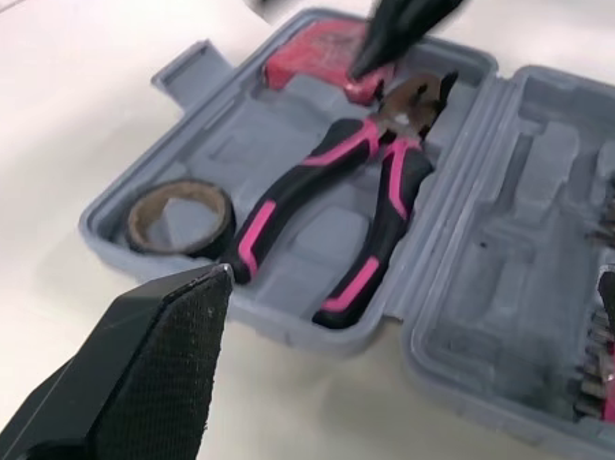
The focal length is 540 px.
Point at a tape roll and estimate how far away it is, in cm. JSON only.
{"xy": [183, 217], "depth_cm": 22.0}
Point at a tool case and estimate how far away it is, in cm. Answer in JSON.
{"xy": [488, 288], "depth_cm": 21.1}
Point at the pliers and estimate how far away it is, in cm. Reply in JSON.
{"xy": [402, 122], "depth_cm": 25.8}
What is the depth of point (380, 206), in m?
0.222
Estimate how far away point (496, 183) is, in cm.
24.0
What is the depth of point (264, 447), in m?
0.174
